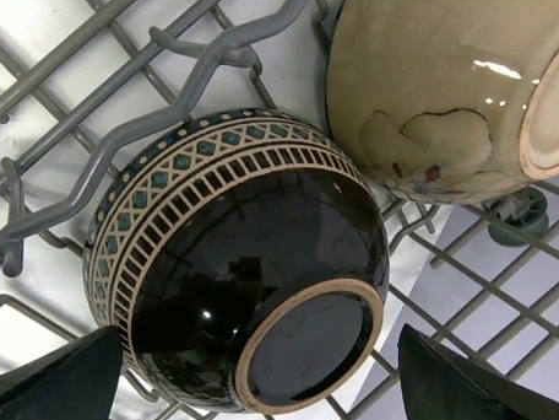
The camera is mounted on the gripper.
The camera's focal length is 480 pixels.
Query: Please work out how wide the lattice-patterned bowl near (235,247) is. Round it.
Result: 10 cm
